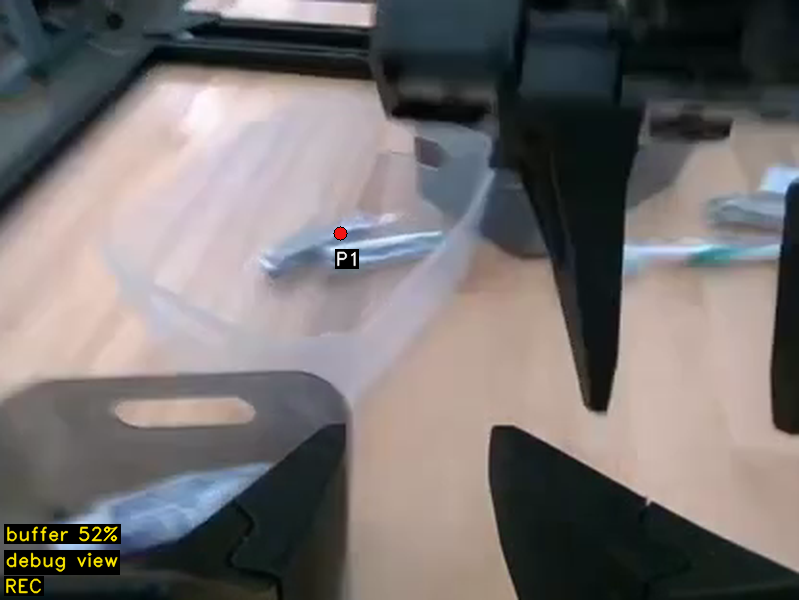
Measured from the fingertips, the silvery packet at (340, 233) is 315 mm away.
